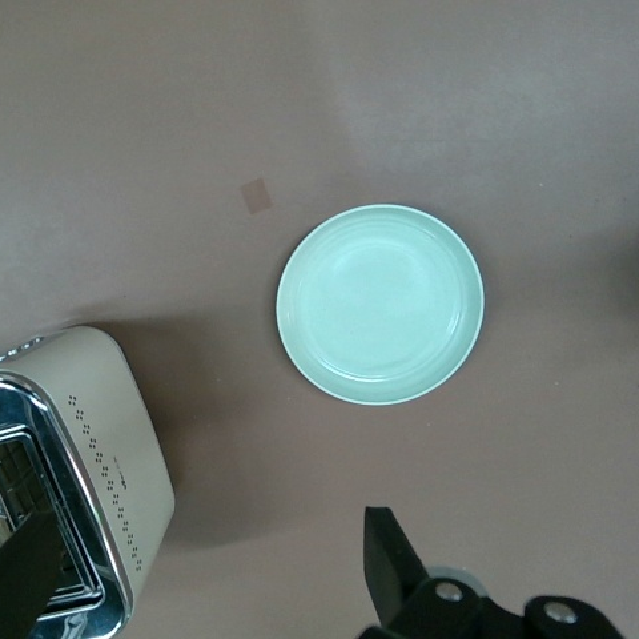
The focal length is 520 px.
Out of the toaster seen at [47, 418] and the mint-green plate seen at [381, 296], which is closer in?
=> Closer: the toaster
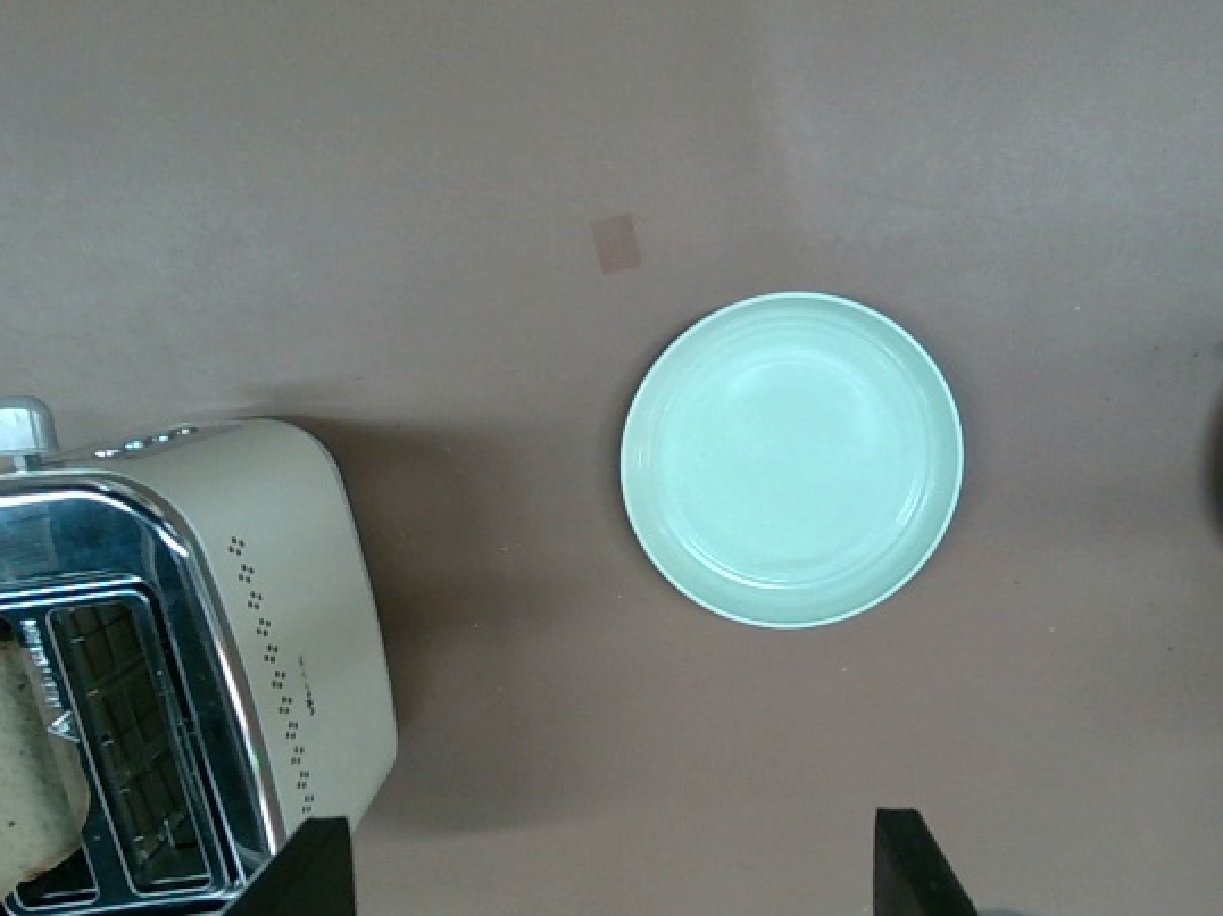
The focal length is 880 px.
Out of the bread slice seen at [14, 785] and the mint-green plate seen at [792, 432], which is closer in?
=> Closer: the bread slice
